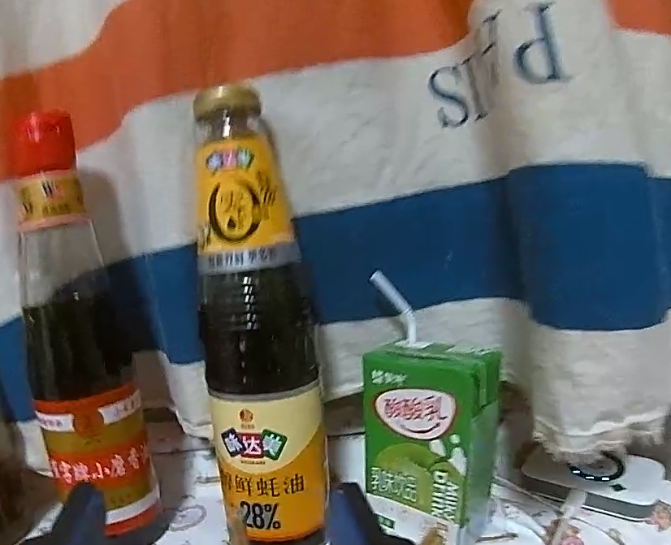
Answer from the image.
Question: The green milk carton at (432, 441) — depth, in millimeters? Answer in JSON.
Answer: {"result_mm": 233}

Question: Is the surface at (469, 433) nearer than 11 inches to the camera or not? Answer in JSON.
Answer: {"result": true}

